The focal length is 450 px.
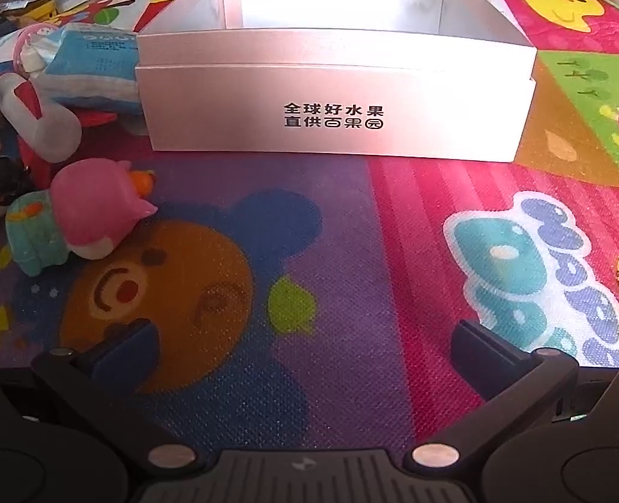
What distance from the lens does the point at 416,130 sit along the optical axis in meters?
0.212

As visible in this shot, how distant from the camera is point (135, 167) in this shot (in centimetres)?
22.2

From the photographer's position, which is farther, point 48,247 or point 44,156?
point 44,156

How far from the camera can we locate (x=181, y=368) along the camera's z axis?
0.146 metres

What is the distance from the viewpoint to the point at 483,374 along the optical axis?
105mm

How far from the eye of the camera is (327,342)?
154 millimetres

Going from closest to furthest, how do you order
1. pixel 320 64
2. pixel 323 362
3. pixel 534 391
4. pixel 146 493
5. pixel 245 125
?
pixel 146 493
pixel 534 391
pixel 323 362
pixel 320 64
pixel 245 125

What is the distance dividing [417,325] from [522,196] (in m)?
0.106

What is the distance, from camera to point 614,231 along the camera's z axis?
0.214 m

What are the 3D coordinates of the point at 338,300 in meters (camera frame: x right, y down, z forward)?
(0.011, 0.018, 0.166)

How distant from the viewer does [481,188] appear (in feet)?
0.695

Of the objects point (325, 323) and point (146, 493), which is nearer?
point (146, 493)

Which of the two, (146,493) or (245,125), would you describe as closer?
(146,493)

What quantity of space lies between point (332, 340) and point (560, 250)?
0.122 meters

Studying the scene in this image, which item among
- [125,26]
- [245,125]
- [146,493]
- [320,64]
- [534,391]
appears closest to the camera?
[146,493]

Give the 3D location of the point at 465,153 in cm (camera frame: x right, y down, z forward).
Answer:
(8.1, -5.0, 22.1)

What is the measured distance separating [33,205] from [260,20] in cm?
27.1

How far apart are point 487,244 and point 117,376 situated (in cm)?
15.4

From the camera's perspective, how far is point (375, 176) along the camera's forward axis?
21.6 cm

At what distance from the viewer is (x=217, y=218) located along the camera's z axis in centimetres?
19.6

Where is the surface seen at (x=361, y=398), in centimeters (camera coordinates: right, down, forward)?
(1.7, 4.7, 13.9)

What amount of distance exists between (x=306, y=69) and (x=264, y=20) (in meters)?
0.196

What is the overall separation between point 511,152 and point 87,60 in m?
0.237
